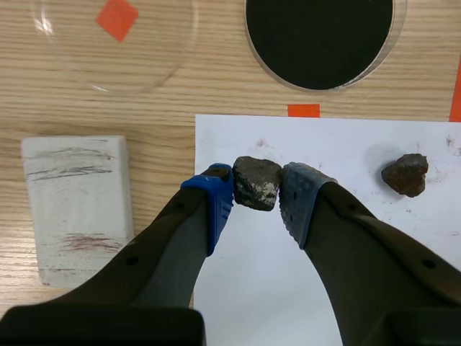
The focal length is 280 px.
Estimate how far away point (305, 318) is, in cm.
20.2
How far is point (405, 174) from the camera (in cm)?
16.4
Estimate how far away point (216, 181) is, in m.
0.121
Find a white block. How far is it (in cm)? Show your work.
Pixel: (77, 178)
Edge pixels: (31, 213), (130, 207)
Size in the image = √((130 − 31)² + (213 − 207)²) = 99 px
Physical size ≈ 6.2 cm
Depth = focal length × physical size ÷ size in the image = 280 × 6.2 ÷ 99 = 17.5 cm
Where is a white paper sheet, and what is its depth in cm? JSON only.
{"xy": [261, 295], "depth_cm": 19.9}
